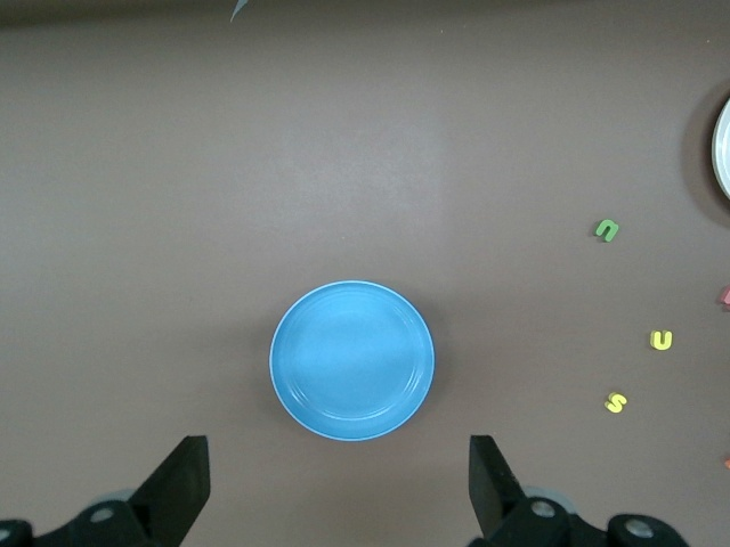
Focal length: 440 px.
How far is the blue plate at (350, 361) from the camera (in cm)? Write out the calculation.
Physical size ~ 19.7 cm
Opposite edges: (270, 360), (434, 360)
Size in the image = 434 - 270 = 164 px
Distance = focal length * physical size / size in the image = 440 * 19.7 / 164 = 52.9 cm
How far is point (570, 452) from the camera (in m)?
0.58
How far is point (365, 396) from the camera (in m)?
0.55
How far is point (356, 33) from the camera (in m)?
0.52
